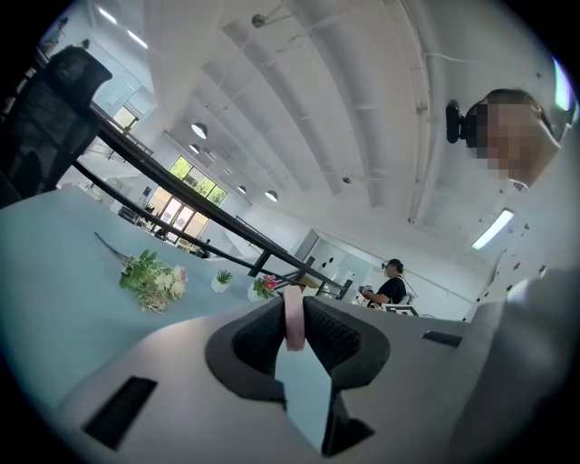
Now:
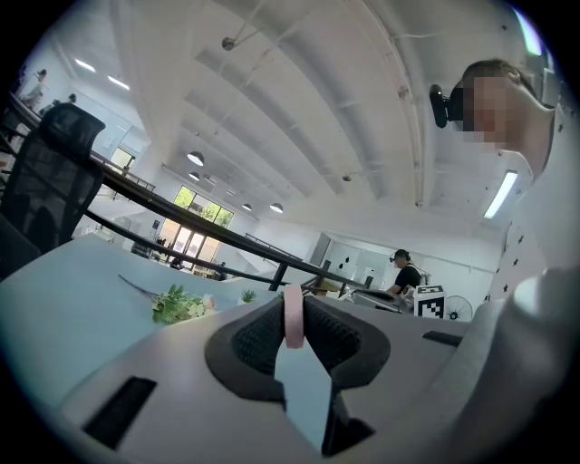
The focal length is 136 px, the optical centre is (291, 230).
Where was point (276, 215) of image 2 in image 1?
[270, 202]
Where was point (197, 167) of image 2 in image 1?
[199, 139]
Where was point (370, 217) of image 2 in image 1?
[361, 223]
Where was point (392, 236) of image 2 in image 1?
[380, 245]
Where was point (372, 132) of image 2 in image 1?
[381, 140]
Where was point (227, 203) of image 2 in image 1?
[222, 182]
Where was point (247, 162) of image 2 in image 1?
[251, 144]
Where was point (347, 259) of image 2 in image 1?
[331, 259]
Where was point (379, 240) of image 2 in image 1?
[366, 247]
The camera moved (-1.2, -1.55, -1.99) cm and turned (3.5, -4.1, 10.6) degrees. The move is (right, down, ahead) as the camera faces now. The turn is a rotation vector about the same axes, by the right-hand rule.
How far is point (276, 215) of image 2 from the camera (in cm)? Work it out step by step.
In image 1: (270, 202)
Lens distortion: small
Corrected for the turn = (270, 202) rotated by (-3.5, 4.1, -10.6) degrees = (276, 214)
Disparity in y = 214 - 215 = -1 px, too small to triangulate
Estimated depth ≈ 673.5 cm
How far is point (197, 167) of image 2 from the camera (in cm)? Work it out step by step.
In image 1: (199, 139)
Lens distortion: too large to triangulate
Estimated depth ≈ 521.7 cm
